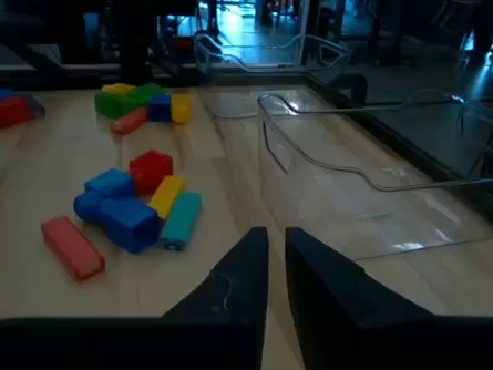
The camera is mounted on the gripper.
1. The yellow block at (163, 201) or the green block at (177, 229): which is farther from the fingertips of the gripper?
the yellow block
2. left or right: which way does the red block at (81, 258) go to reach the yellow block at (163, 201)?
right
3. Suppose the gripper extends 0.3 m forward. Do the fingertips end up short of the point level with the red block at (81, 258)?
no
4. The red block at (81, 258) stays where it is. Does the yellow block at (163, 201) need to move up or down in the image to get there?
down
